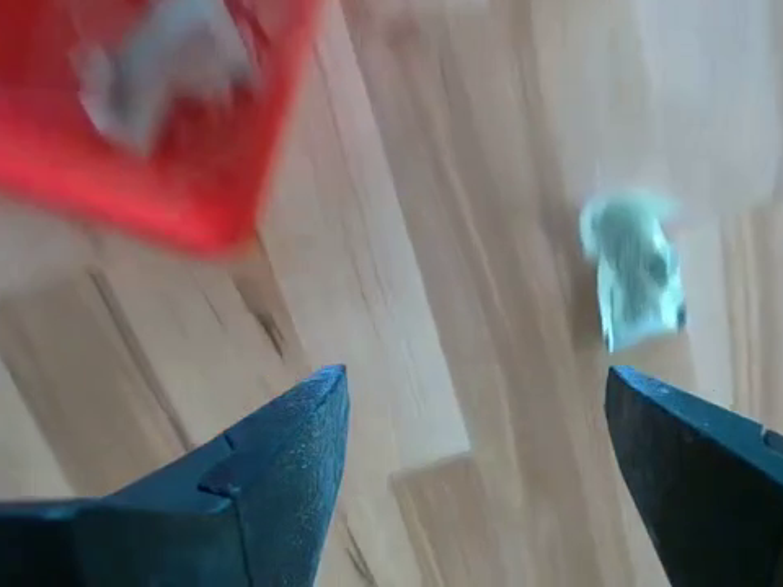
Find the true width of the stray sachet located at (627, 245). Around 2.9 cm.
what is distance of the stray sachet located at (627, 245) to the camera Around 18.0 cm.
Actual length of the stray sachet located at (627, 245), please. Around 5.1 cm.
